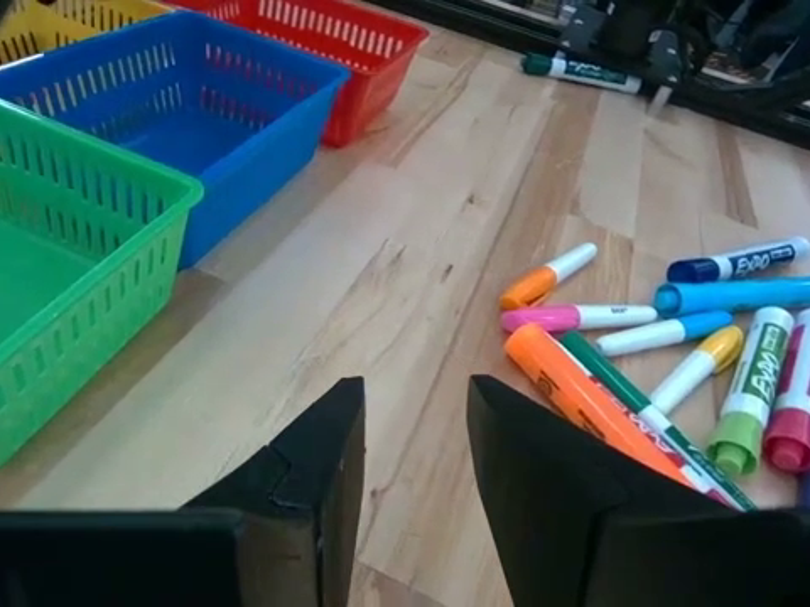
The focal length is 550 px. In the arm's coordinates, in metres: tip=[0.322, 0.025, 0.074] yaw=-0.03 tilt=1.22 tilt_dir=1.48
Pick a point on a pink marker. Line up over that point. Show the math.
Pink marker: at (557, 319)
Spot straight below the gripper: (362, 582)
Offset right in the picture ≈ 0.089 m
Offset up in the picture ≈ 0.118 m
Picture right, in the arm's axes = (cos(yaw), sin(yaw)) = (cos(-0.03), sin(-0.03)) = (1.000, -0.030)
Picture up, in the arm's axes = (-sin(yaw), cos(yaw)) = (0.030, 1.000)
Move = offset right × picture right + offset up × picture up = 0.089 × (1.000, -0.030) + 0.118 × (0.030, 1.000) = (0.093, 0.115) m
Target = tip + move = (0.322, 0.025) + (0.093, 0.115) = (0.415, 0.140) m
Distance to move = √(0.093² + 0.115²) = 0.148 m
Lined up already (within 0.02 m)? 0.148 ≥ 0.02, so no
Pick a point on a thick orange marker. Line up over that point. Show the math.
Thick orange marker: at (579, 398)
Spot straight below the gripper: (362, 582)
Offset right in the picture ≈ 0.084 m
Offset up in the picture ≈ 0.070 m
Picture right, in the arm's axes = (cos(yaw), sin(yaw)) = (cos(-0.03), sin(-0.03)) = (1.000, -0.030)
Picture up, in the arm's axes = (-sin(yaw), cos(yaw)) = (0.030, 1.000)
Move = offset right × picture right + offset up × picture up = 0.084 × (1.000, -0.030) + 0.070 × (0.030, 1.000) = (0.086, 0.067) m
Target = tip + move = (0.322, 0.025) + (0.086, 0.067) = (0.408, 0.092) m
Distance to move = √(0.086² + 0.067²) = 0.109 m
Lined up already (within 0.02 m)? 0.109 ≥ 0.02, so no
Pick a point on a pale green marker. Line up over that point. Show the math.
Pale green marker: at (745, 413)
Spot straight below the gripper: (362, 582)
Offset right in the picture ≈ 0.156 m
Offset up in the picture ≈ 0.070 m
Picture right, in the arm's axes = (cos(yaw), sin(yaw)) = (cos(-0.03), sin(-0.03)) = (1.000, -0.030)
Picture up, in the arm's axes = (-sin(yaw), cos(yaw)) = (0.030, 1.000)
Move = offset right × picture right + offset up × picture up = 0.156 × (1.000, -0.030) + 0.070 × (0.030, 1.000) = (0.158, 0.065) m
Target = tip + move = (0.322, 0.025) + (0.158, 0.065) = (0.480, 0.090) m
Distance to move = √(0.158² + 0.065²) = 0.171 m
Lined up already (within 0.02 m)? 0.171 ≥ 0.02, so no
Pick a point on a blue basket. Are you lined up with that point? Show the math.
Blue basket: at (193, 91)
Spot straight below the gripper: (362, 582)
Offset right in the picture ≈ -0.114 m
Offset up in the picture ≈ 0.272 m
Picture right, in the arm's axes = (cos(yaw), sin(yaw)) = (cos(-0.03), sin(-0.03)) = (1.000, -0.030)
Picture up, in the arm's axes = (-sin(yaw), cos(yaw)) = (0.030, 1.000)
Move = offset right × picture right + offset up × picture up = -0.114 × (1.000, -0.030) + 0.272 × (0.030, 1.000) = (-0.106, 0.275) m
Target = tip + move = (0.322, 0.025) + (-0.106, 0.275) = (0.216, 0.300) m
Distance to move = √((-0.106)² + 0.275²) = 0.295 m
Lined up (within 0.02 m)? 0.295 ≥ 0.02, so no
